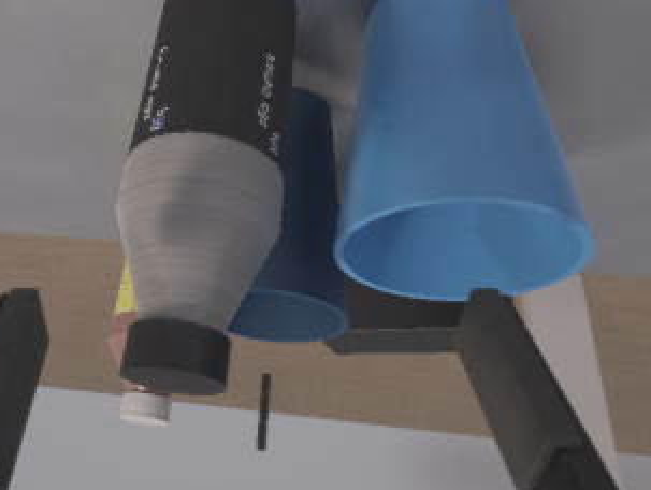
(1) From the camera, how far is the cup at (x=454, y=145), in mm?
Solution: I'd say 187 millimeters.
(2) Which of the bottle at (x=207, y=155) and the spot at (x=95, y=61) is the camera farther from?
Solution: The spot at (x=95, y=61) is further away.
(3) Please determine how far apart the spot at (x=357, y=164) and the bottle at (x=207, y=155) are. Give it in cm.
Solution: About 6.0 centimeters, straight-line.
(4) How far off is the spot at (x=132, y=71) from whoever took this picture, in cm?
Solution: 28.5 centimeters.
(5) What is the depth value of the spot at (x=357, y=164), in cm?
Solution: Close to 20.7 centimeters.
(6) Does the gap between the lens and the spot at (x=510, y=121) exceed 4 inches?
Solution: Yep.
